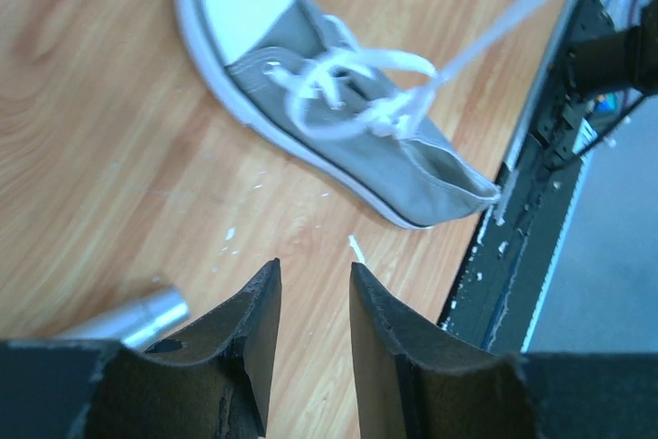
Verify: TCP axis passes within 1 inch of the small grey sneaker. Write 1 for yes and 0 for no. 1
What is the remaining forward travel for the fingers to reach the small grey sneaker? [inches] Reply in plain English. To be level with the small grey sneaker, the gripper must still advance 5.5 inches.
